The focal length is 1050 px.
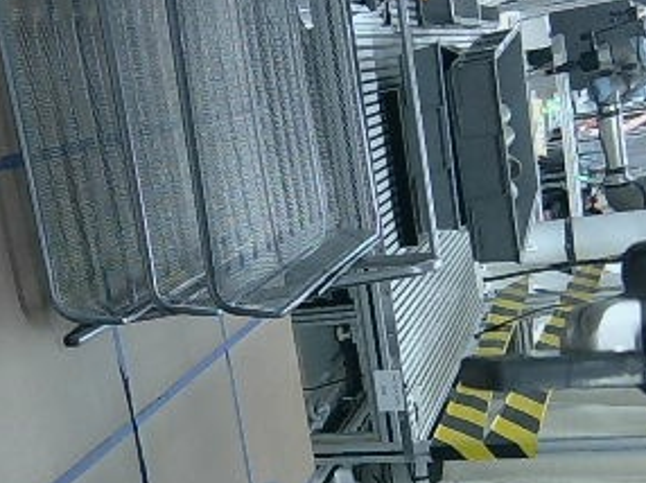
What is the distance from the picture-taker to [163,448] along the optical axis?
92.3 centimetres

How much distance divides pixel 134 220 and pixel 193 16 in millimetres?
163

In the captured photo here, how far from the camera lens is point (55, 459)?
74.8 centimetres

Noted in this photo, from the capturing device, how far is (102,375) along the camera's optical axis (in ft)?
2.729

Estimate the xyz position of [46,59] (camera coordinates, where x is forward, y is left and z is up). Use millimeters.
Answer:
(762, 203, 133)

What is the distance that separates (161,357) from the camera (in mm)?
944

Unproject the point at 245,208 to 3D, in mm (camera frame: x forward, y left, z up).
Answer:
(845, 63, 26)

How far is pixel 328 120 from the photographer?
1.011 m

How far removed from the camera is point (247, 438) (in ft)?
3.716

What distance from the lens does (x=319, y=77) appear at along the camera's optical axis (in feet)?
3.270

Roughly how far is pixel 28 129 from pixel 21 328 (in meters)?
0.142

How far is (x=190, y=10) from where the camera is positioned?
774mm

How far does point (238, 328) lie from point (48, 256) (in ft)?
1.388

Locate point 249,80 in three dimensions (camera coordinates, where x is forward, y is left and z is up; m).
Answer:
(0.879, 0.062, 0.134)

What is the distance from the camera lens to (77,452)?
78.1 cm

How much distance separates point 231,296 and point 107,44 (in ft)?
0.623
